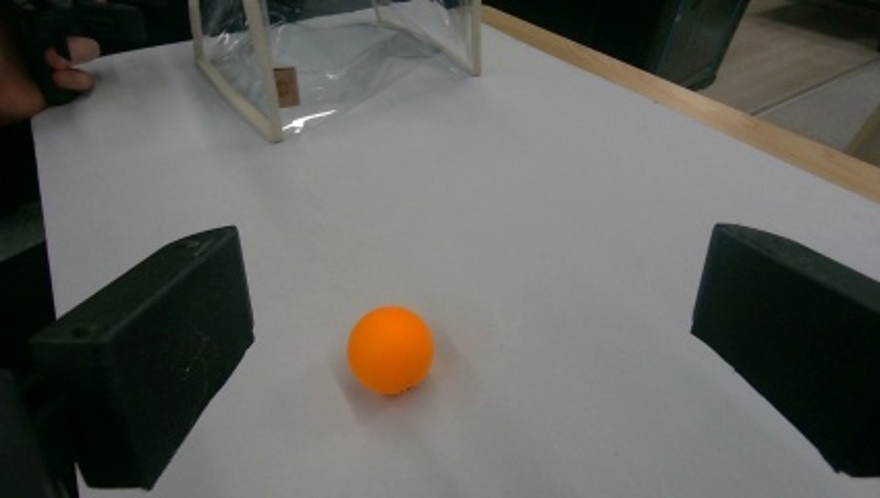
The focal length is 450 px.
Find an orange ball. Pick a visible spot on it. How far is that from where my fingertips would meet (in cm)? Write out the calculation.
Where the fingertips would meet: at (474, 275), depth: about 11.2 cm
Orange ball: at (389, 341), depth: about 20.0 cm
Forward = object depth - fingertip depth = 20.0 - 11.2 = 8.8 cm
Right of the fingertips: about -3.1 cm
Down from the fingertips: about 3.4 cm
Total distance = sqrt(forward^2 + right^2 + down^2) = sqrt(8.8^2 + (-3.1)^2 + 3.4^2) = 9.9 cm
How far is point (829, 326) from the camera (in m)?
0.07
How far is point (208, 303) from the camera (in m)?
0.07
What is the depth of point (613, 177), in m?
0.35
